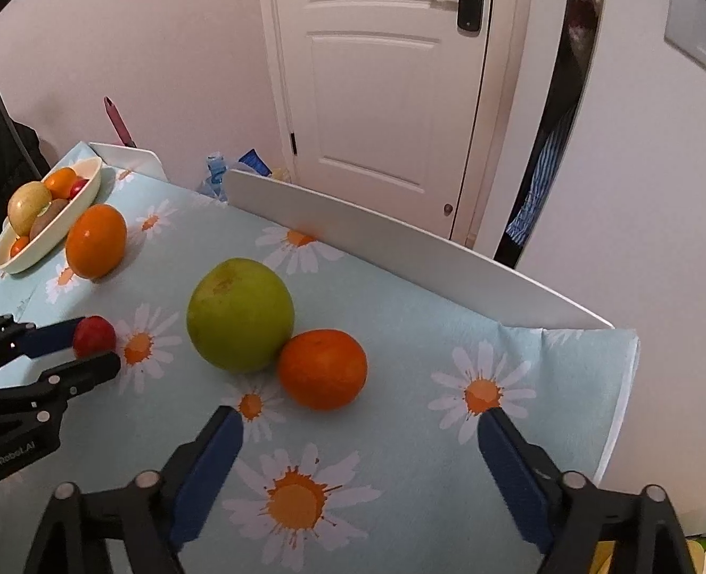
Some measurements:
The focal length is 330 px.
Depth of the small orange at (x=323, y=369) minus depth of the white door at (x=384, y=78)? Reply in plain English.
I'd say -78.9 centimetres.
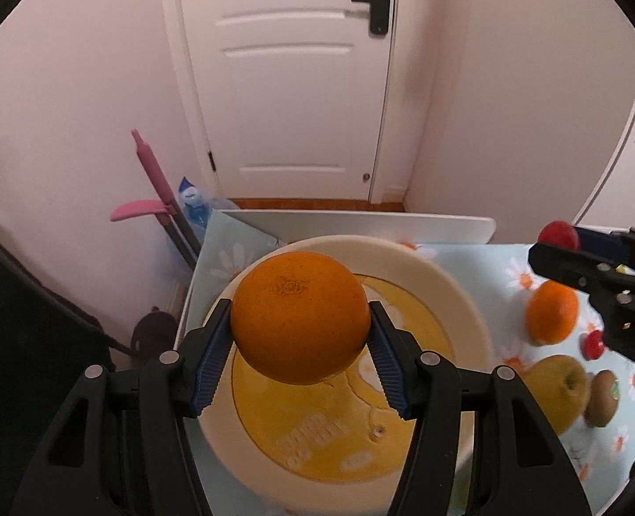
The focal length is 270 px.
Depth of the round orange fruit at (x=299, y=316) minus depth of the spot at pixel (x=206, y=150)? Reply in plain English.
I'd say -98.1 centimetres.
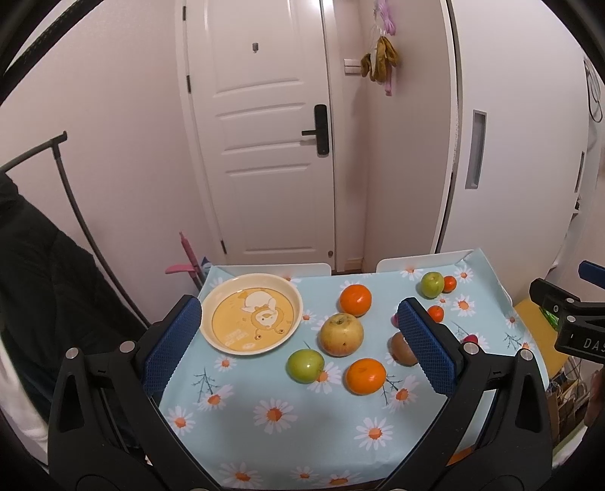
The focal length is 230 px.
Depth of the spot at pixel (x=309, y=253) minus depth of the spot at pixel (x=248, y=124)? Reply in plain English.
I'd say 42.6 centimetres.
